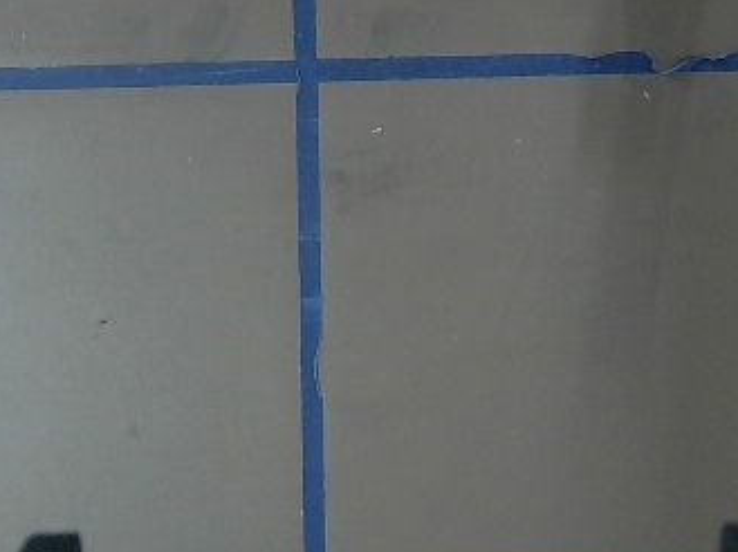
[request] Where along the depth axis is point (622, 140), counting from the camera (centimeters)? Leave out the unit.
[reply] 46.6
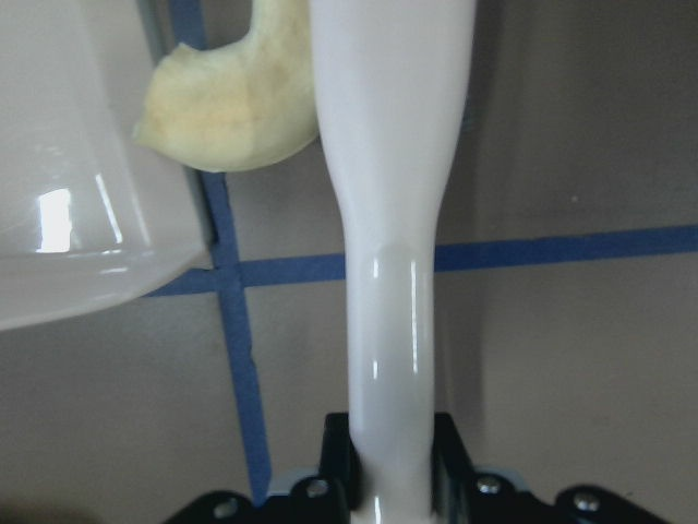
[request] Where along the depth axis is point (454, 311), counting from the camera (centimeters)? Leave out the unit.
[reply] 18.7
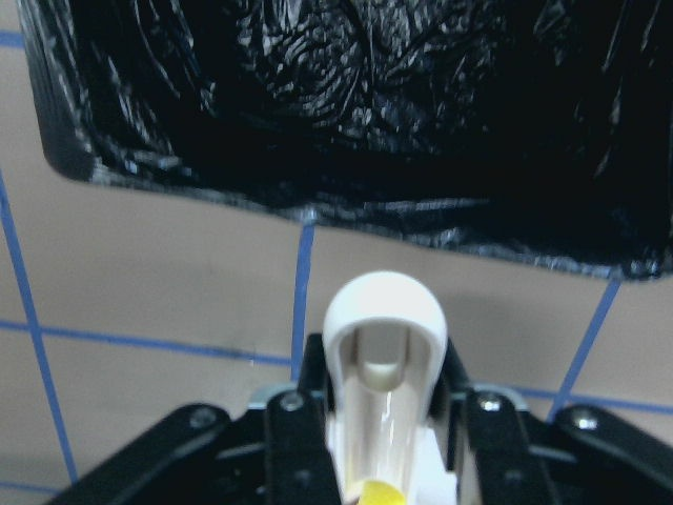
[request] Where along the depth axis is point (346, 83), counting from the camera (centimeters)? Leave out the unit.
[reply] 31.0
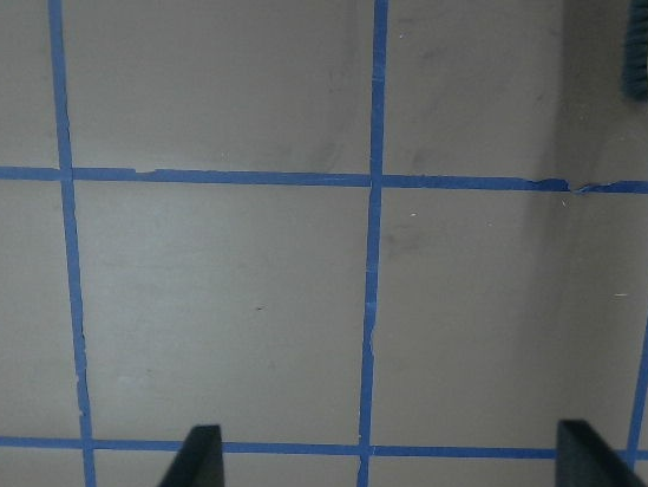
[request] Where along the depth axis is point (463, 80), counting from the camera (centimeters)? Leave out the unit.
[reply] 41.0
